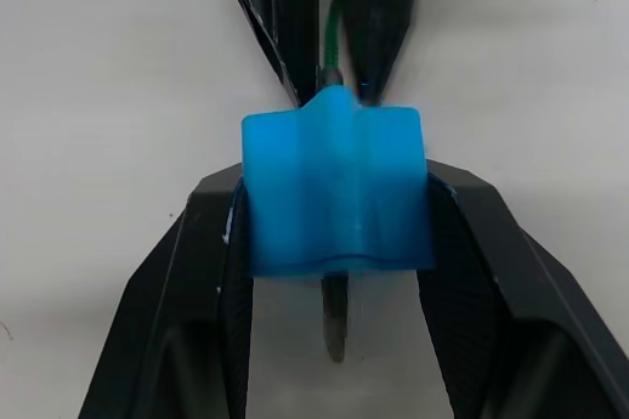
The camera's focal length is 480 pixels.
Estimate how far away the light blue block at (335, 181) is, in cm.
8.2
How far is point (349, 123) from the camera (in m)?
0.078
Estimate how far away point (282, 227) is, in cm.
7.6
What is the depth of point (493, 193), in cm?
7.4
